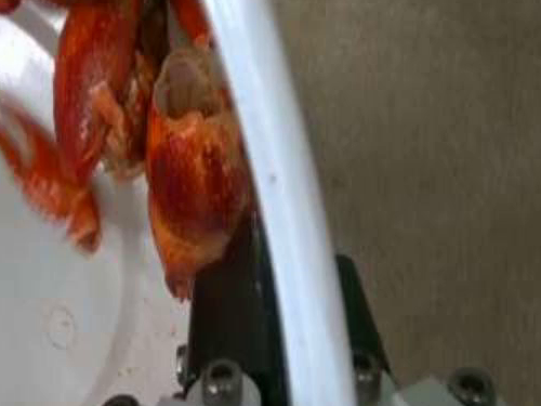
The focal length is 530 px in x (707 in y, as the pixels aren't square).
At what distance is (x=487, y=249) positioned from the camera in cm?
77.3

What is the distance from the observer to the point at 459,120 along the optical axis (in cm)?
74.4

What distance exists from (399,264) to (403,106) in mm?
184

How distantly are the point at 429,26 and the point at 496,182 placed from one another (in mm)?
182

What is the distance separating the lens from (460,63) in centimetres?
72.3

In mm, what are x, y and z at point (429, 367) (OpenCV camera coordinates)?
(244, 193, 855)

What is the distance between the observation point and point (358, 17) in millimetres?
747

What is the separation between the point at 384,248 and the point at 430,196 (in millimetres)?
92

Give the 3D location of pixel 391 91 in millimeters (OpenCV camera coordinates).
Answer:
(166, -115, 762)

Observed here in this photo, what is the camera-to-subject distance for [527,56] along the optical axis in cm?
68.8

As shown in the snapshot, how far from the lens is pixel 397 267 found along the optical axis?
0.833 m

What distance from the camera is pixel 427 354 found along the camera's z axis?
0.852 metres

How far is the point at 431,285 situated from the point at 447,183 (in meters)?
0.124

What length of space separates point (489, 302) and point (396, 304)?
0.428ft

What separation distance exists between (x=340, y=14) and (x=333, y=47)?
0.115 feet

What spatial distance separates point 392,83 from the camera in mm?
759

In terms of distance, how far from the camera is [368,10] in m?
0.740

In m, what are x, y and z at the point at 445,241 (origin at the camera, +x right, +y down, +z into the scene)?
(0.250, 0.043, 0.798)
